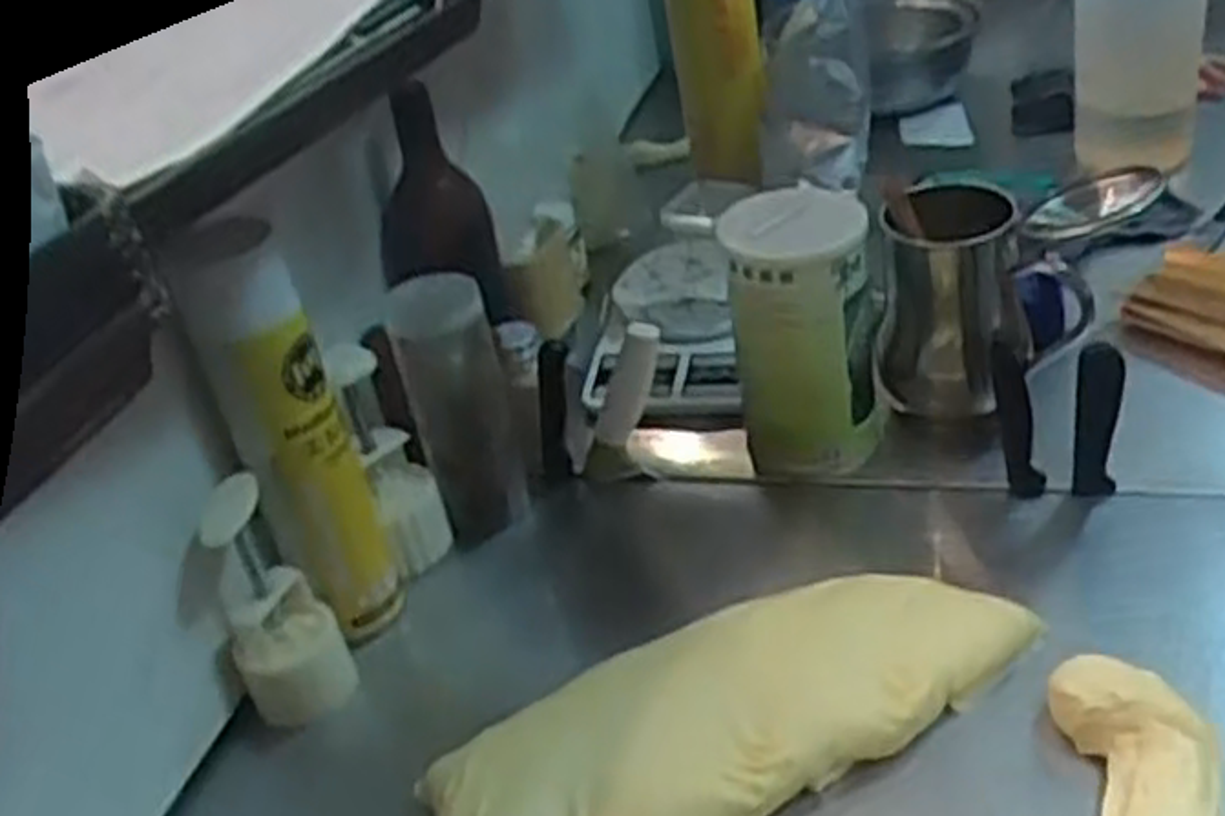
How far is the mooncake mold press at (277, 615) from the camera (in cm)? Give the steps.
Endpoints: (215, 487), (323, 717)
Real size ≈ 15.0 cm
Apparent size = √((323 − 215)² + (717 − 487)²) = 254 px
Focal length ≈ 1260 px
Distance from the camera = focal length × real size / apparent size = 1260 × 15.0 / 254 = 74.4 cm
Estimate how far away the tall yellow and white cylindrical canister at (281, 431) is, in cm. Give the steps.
Endpoints: (201, 223), (370, 636)
Real size ≈ 26.3 cm
Apparent size = √((370 − 201)² + (636 − 223)²) = 446 px
Distance from the camera = focal length × real size / apparent size = 1260 × 26.3 / 446 = 74.3 cm
